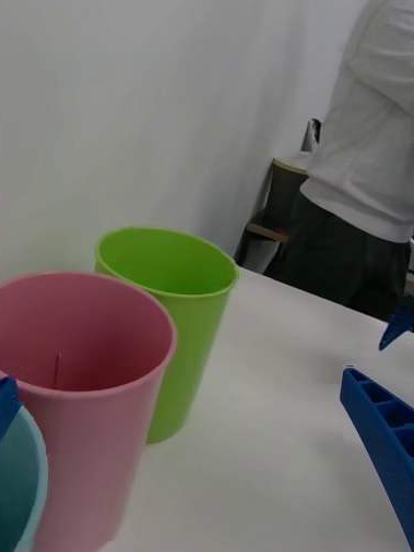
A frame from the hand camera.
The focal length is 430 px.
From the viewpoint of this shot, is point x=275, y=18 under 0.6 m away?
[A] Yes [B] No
B
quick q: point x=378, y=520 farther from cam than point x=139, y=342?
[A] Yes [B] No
A
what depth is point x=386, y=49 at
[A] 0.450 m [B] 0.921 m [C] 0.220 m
B
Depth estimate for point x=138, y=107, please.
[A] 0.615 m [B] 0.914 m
A
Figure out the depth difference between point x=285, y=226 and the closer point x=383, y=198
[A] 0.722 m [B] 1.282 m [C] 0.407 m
A
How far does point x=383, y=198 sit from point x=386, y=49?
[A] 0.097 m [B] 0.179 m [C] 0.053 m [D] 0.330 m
D
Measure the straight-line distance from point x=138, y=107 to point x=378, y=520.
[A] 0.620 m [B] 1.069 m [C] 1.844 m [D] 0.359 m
A
